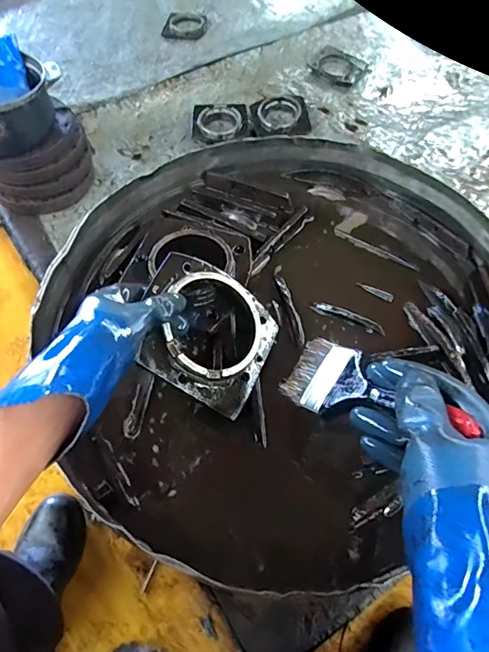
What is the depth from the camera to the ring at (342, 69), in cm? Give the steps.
Edges: (317, 55), (362, 78)
True size across the view ≈ 15.2 cm
Size in pixels = √((362 − 317)² + (78 − 55)²) = 51 px
Focal length ≈ 460 px
Depth = focal length × true size ÷ size in pixels = 460 × 15.2 ÷ 51 = 137.1 cm
